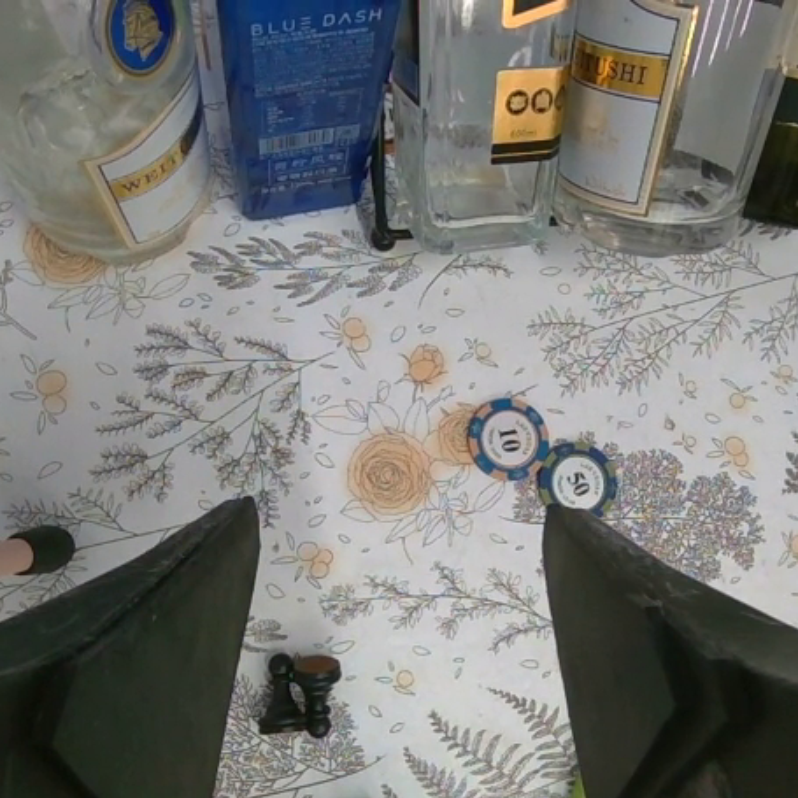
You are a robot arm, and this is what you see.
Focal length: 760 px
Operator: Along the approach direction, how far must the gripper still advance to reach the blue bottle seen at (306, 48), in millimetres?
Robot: 169 mm
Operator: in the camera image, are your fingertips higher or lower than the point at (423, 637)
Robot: higher
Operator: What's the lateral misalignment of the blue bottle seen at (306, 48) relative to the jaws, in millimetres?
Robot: left: 32 mm
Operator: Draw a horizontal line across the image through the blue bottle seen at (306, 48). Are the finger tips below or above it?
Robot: below
